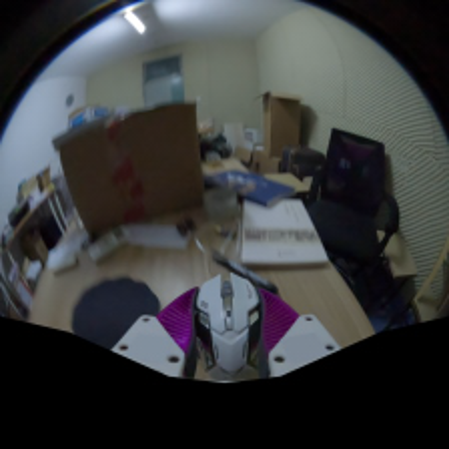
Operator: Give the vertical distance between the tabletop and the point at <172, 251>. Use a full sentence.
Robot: Measured up from the tabletop, the point at <172, 251> is at 0.0 centimetres.
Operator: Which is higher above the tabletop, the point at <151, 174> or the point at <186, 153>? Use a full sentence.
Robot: Of the point at <151, 174> and the point at <186, 153>, the point at <186, 153> is higher.
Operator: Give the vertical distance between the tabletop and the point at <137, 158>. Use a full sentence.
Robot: Measured up from the tabletop, the point at <137, 158> is at 18.7 centimetres.
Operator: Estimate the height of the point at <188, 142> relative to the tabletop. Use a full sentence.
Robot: Measured up from the tabletop, the point at <188, 142> is at 19.8 centimetres.
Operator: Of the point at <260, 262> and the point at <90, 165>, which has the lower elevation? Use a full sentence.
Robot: The one that's lower is the point at <260, 262>.
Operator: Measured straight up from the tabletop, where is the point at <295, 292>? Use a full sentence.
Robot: The point at <295, 292> is 0.0 centimetres above the tabletop.
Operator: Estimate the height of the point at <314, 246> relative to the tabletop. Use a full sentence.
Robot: The point at <314, 246> is 1.6 centimetres above the tabletop.
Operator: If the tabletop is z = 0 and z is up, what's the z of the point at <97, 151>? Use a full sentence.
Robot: Measured up from the tabletop, the point at <97, 151> is at 24.2 centimetres.
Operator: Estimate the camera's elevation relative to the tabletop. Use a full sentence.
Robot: The camera is 25.4 centimetres above the tabletop.
